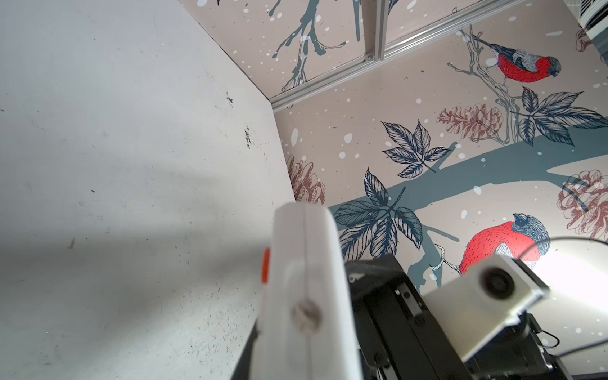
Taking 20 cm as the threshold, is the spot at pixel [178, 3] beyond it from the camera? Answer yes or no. Yes.
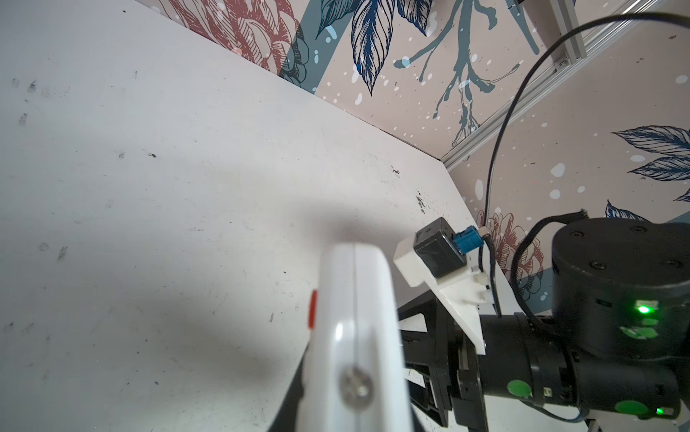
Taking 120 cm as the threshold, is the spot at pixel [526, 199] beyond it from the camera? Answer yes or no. No.
